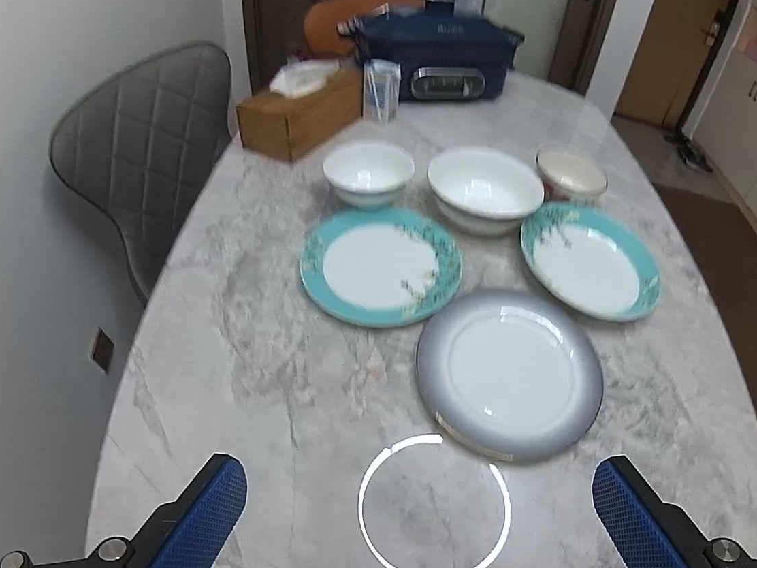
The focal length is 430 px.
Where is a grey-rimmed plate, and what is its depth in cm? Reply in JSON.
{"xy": [509, 374], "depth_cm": 46.8}
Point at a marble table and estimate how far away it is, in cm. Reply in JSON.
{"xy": [269, 421], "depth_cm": 42.2}
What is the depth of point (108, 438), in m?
0.383
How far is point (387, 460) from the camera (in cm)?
42.7
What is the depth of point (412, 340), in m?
0.495
